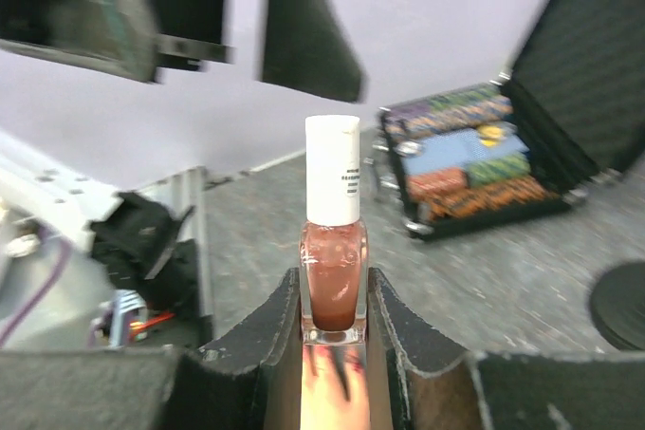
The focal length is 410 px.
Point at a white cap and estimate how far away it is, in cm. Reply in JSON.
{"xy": [333, 130], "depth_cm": 11.2}
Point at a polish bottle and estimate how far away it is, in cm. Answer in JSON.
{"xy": [333, 246], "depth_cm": 11.7}
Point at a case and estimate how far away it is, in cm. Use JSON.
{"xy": [596, 90], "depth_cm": 48.9}
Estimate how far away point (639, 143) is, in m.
0.422
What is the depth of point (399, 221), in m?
0.542
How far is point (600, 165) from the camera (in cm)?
46.2
